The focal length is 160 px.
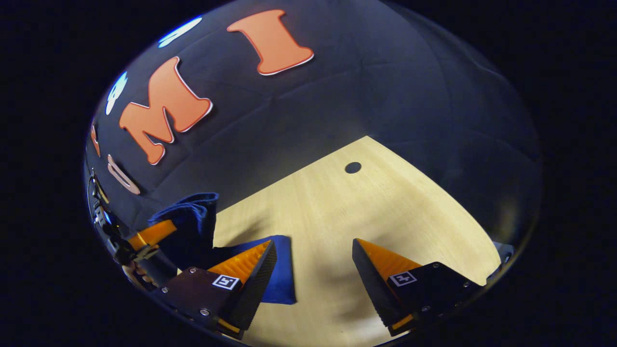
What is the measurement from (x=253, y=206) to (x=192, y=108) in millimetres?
447

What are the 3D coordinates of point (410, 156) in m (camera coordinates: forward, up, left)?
(0.613, 0.110, -0.476)

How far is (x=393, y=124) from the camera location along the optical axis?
20.51 inches

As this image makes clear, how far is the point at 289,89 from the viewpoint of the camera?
1.197 feet

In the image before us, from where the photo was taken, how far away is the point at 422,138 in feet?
1.683

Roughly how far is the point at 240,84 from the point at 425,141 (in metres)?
0.721

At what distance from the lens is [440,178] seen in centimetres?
55.8

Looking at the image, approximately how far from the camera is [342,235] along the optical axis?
0.313 meters

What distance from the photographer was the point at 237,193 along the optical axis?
587 mm

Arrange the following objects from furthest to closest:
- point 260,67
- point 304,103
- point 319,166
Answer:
point 319,166 > point 304,103 > point 260,67

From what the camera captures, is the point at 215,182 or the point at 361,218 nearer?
the point at 361,218

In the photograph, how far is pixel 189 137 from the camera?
35.9 centimetres

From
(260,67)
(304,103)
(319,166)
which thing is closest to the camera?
(260,67)

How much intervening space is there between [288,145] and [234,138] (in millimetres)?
181

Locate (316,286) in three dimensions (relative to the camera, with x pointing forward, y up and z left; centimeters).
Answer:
(23.9, -25.3, -1.5)

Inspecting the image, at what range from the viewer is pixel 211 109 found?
33.1cm

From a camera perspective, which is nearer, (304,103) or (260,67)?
(260,67)

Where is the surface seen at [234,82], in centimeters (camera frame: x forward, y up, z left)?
(30.0, 28.6, 19.9)

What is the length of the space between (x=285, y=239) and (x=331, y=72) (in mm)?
540

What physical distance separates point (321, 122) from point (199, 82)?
404 millimetres

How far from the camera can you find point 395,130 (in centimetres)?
54.2

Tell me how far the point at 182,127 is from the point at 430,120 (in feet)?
2.881

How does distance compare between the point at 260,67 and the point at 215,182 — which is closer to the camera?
the point at 260,67
